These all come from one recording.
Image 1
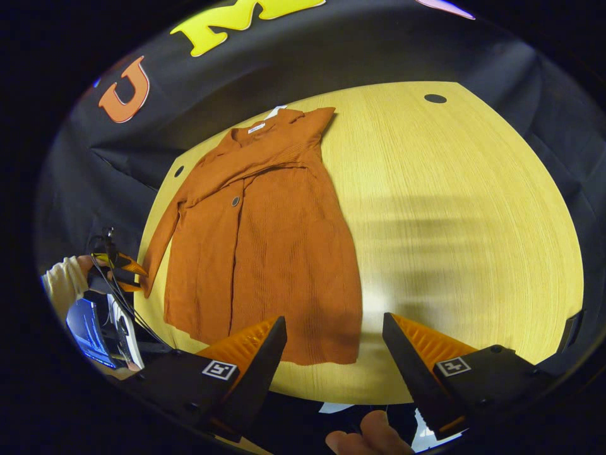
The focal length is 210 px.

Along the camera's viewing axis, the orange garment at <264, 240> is 31 cm out.
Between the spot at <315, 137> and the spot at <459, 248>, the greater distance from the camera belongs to the spot at <315, 137>.
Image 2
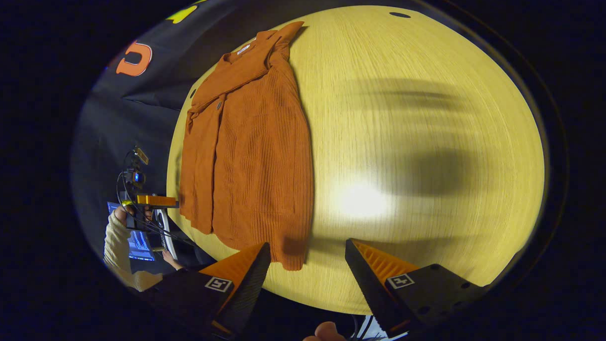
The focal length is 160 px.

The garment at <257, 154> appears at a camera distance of 21 cm.
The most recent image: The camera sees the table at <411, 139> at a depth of 12 cm.
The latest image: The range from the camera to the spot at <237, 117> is 25 cm.
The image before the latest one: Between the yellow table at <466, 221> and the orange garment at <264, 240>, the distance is 29 cm.
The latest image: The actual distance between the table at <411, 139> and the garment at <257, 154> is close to 18 cm.
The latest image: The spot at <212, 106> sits 32 cm from the camera.
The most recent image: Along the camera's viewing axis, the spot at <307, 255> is 16 cm out.
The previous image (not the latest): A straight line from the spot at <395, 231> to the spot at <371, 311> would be 11 cm long.
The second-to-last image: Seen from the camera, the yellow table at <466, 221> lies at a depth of 20 cm.
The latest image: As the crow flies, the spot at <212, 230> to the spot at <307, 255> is 21 cm.
